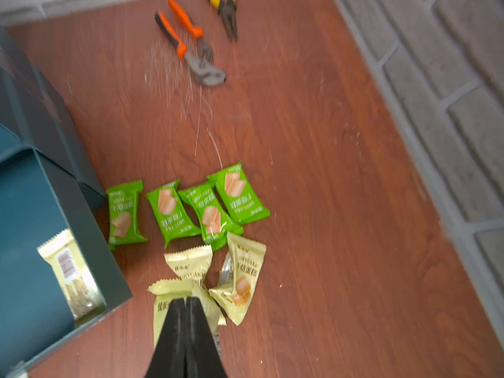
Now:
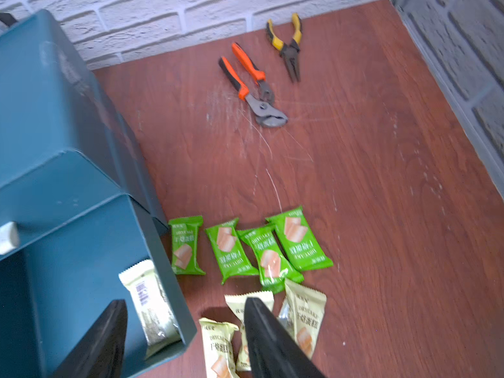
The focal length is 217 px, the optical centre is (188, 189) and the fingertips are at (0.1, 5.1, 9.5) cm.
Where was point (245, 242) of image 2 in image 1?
[186, 202]
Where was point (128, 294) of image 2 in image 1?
[50, 268]
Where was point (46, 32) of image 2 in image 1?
out of view
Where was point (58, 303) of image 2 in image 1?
out of view
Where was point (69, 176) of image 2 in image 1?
out of view
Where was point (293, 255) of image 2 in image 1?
[233, 209]
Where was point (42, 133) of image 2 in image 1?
out of view
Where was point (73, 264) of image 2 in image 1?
out of view
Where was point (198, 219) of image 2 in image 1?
[137, 184]
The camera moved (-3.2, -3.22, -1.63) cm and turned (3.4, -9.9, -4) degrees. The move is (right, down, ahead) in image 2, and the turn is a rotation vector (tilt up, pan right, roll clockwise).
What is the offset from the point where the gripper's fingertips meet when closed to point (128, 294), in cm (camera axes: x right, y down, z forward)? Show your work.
In image 1: (50, 268)
Lens distortion: small
With the camera's turn undone = (50, 268) rotated by (-3.4, 9.9, 4) degrees = (91, 267)
Parallax in x = 91 - 128 = -37 px
Pixels from centre = 91 - 188 = -97 px
Depth = (focal length * move right - pixels from centre * move ahead) / parallax = (217 * (-3.2) - (-97) * (-1.63)) / (-37) = (-694.4 - 158.11) / (-37) = -852.51 / (-37) = 23.0 cm
Right of the camera ≈ -6.3 cm
Down from the camera ≈ 10.3 cm
From the fingertips = (right, down, depth) - fingertips = (-6.3, 10.3, 23.0) - (0.1, 5.1, 9.5) = (-6.4, 5.2, 13.5) cm
Would closing now pinch that exact spot? no
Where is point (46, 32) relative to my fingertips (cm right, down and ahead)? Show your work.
In image 1: out of view, so can't triangulate
Depth by eye ≈ 21.3 cm
Right of the camera ≈ -13.9 cm
Down from the camera ≈ -14.4 cm
From the fingertips = (right, down, depth) - fingertips = (-13.9, -14.4, 21.3) - (0.1, 5.1, 9.5) = (-14.0, -19.5, 11.8) cm
Would closing now pinch that exact spot? no
